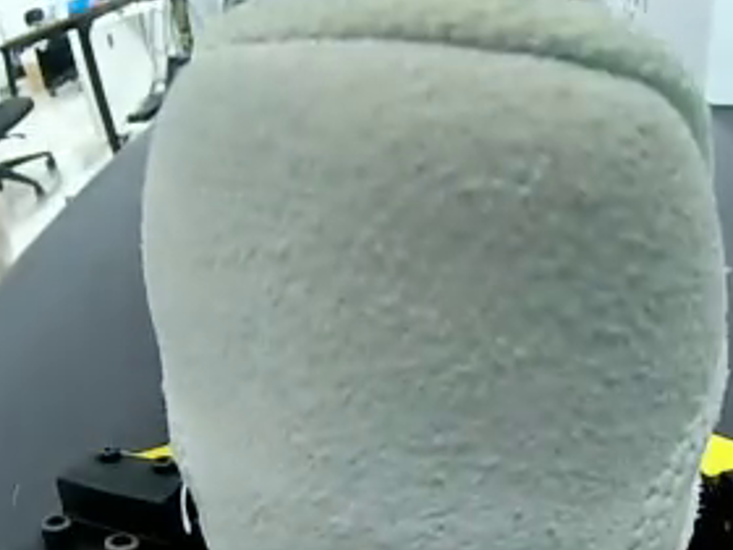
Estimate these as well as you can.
What's the 3D distance the surface at 668,532 to the surface at 126,464? (Unit: millimetres)
~80 millimetres
What distance is the surface at 87,415 from the camera at? (Unit: millimetres)
~169 millimetres
Check whether the distance from the camera to the surface at 668,532 exceeds 100 millimetres. Reply YES or NO.
NO
distance from camera to the surface at 126,464? (Unit: millimetres)
~83 millimetres
Hey, which is nearer the camera, the surface at 498,231 or the surface at 9,391?
The surface at 498,231
